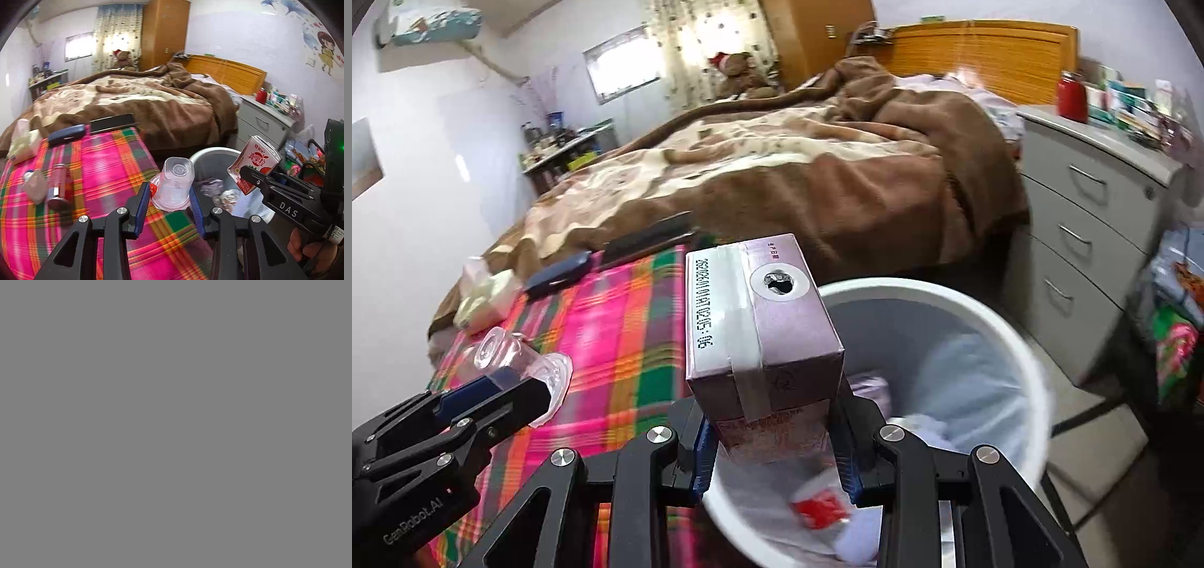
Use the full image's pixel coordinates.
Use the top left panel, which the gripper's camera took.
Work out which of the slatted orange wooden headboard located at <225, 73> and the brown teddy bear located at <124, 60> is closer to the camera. The slatted orange wooden headboard.
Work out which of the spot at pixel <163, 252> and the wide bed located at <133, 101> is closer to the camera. The spot at pixel <163, 252>.
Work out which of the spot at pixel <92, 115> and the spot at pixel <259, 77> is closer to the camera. The spot at pixel <92, 115>.
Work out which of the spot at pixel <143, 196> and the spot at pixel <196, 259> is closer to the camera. The spot at pixel <143, 196>.
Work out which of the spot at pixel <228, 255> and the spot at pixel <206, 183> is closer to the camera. The spot at pixel <228, 255>.
